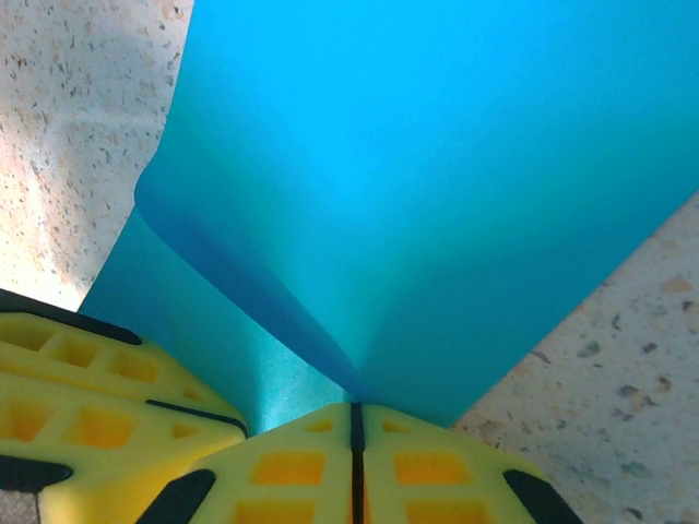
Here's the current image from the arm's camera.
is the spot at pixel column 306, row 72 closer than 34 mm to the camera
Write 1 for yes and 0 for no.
0
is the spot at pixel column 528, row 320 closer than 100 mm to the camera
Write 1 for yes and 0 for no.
1
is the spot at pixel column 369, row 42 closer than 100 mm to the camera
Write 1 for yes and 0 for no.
1
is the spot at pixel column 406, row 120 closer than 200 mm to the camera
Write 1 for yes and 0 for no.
1
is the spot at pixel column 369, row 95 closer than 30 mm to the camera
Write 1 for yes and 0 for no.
0
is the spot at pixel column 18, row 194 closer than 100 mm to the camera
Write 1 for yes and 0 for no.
0
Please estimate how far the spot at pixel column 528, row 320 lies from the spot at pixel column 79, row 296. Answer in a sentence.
The spot at pixel column 79, row 296 lies at a distance from the spot at pixel column 528, row 320 of about 157 mm.
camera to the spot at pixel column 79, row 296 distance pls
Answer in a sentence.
From the lens, the spot at pixel column 79, row 296 is about 157 mm away.
